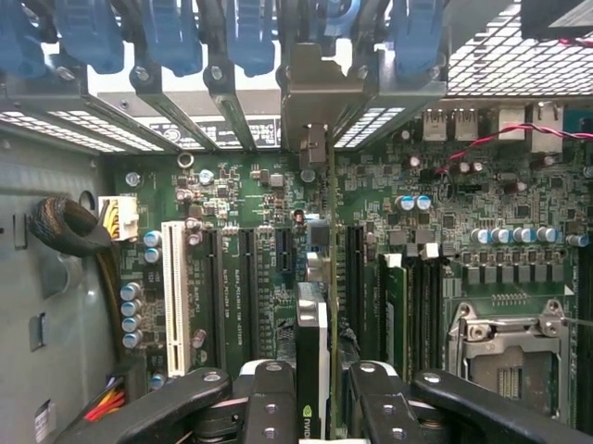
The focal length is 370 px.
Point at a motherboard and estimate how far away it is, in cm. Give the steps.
Location: (458, 250)
Endpoints: (131, 241), (578, 278)
Span in pixels = sqrt((578 - 131)^2 + (278 - 241)^2) = 449 px
Actual span ≈ 26.9 cm
Distance from the camera = focal length * actual span / span in pixels = 370 * 26.9 / 449 = 22.2 cm
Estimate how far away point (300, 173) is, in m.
0.212
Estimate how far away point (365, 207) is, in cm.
21.4
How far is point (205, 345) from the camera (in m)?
0.212
